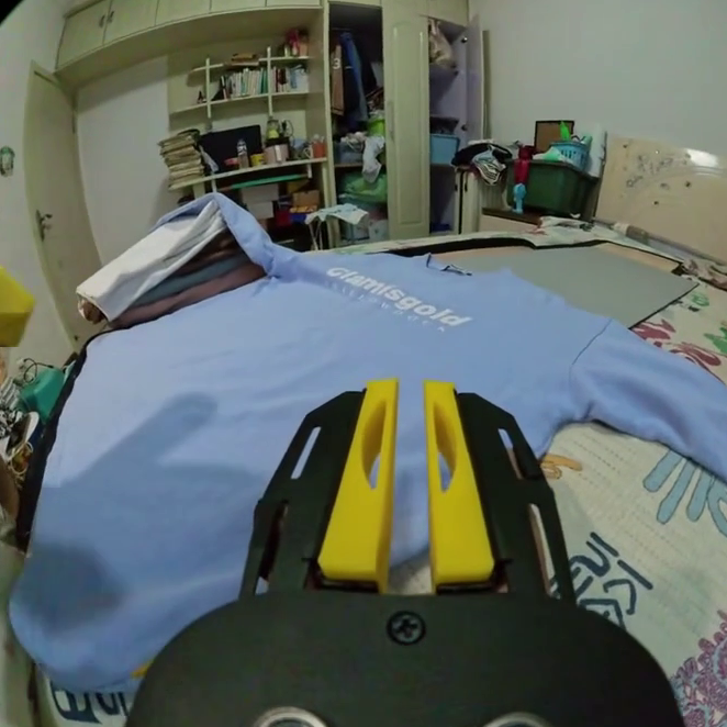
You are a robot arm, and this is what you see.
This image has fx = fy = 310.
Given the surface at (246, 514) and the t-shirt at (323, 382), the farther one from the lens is the t-shirt at (323, 382).
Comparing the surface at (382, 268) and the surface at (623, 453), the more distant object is the surface at (382, 268).
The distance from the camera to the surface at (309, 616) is 7.5 cm.
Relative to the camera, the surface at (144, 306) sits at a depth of 86.7 cm.
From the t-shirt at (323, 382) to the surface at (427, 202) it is 406.9 cm.
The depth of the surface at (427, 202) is 378.8 cm.
